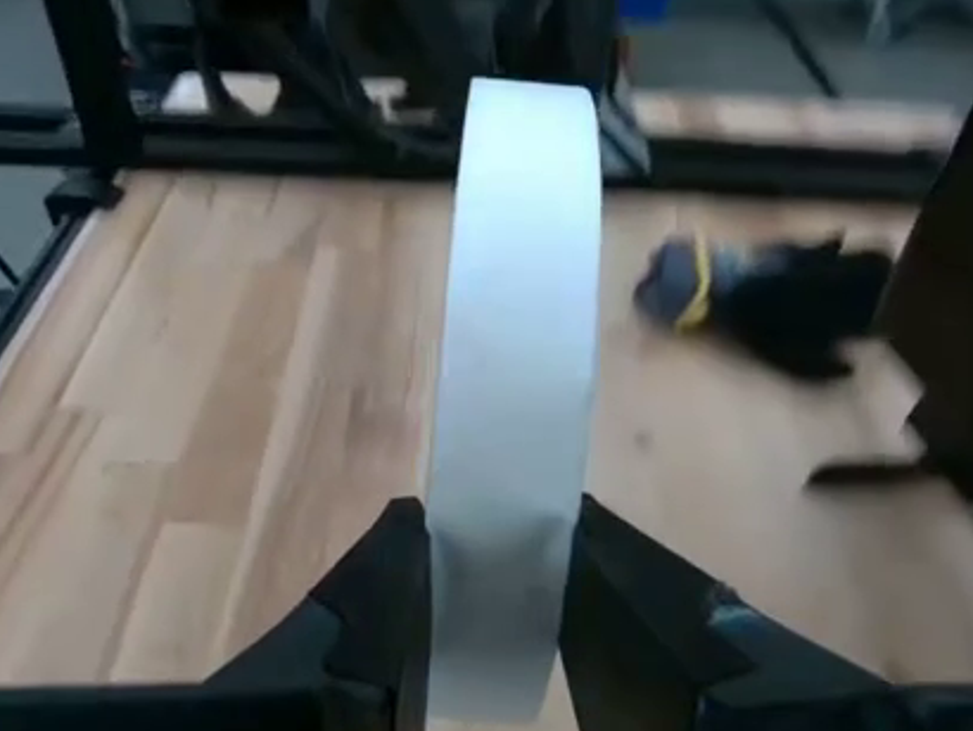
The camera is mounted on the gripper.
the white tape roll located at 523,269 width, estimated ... 0.7 in
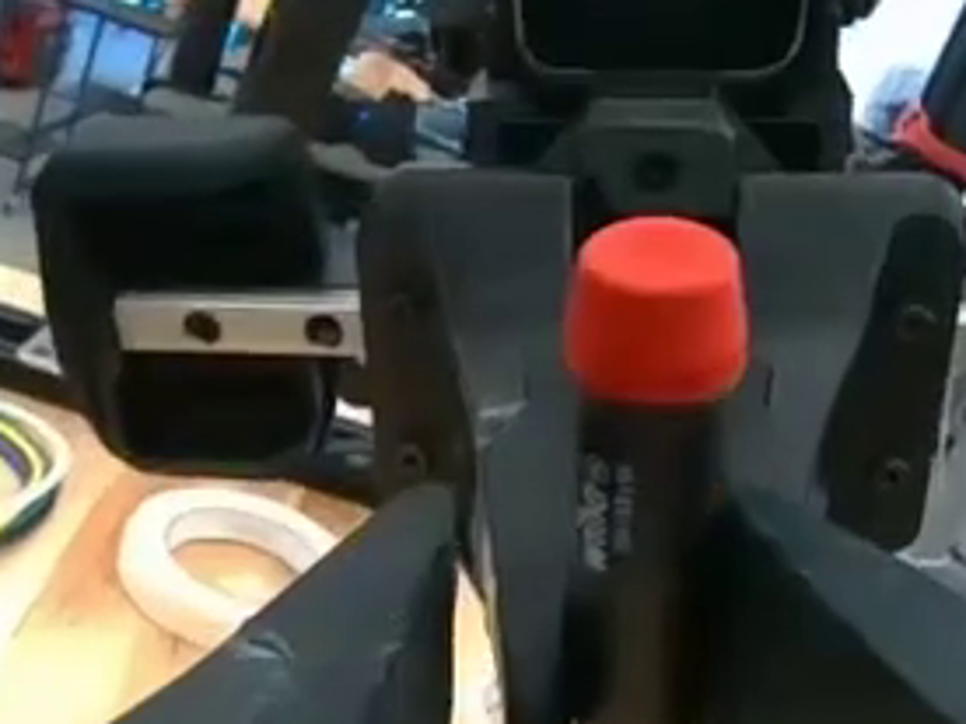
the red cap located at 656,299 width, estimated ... 0.5 in
